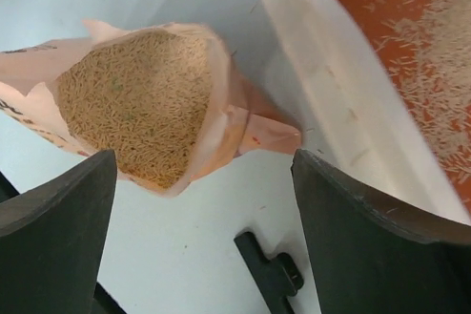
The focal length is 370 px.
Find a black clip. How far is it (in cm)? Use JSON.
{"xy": [279, 280], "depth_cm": 35.1}
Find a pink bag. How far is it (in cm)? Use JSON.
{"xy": [16, 79], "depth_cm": 19.0}
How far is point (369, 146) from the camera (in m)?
0.243
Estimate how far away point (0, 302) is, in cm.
6.8
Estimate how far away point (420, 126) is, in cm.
32.6
